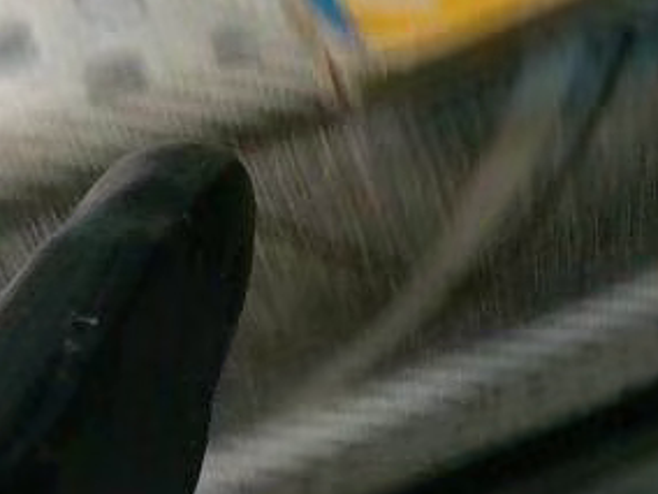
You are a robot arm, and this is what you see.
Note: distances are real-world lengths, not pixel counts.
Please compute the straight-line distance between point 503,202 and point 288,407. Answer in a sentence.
The estimated distance from point 288,407 to point 503,202 is 5.3 centimetres.
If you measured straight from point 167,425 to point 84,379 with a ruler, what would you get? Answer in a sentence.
The distance from point 167,425 to point 84,379 is 1.5 centimetres.
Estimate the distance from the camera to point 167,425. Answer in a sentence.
The distance from the camera to point 167,425 is 8.1 centimetres.
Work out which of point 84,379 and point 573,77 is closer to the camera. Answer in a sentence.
Between point 573,77 and point 84,379, the nearer to the camera turns out to be point 84,379.
